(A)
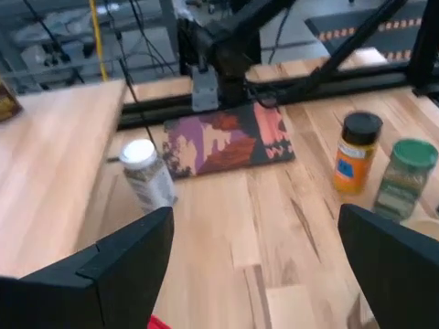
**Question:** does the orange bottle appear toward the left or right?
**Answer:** right

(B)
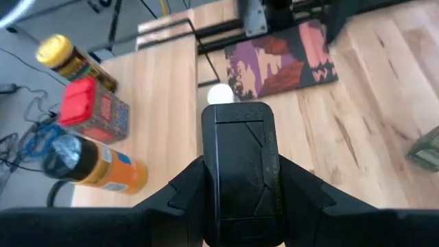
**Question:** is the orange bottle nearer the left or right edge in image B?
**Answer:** left

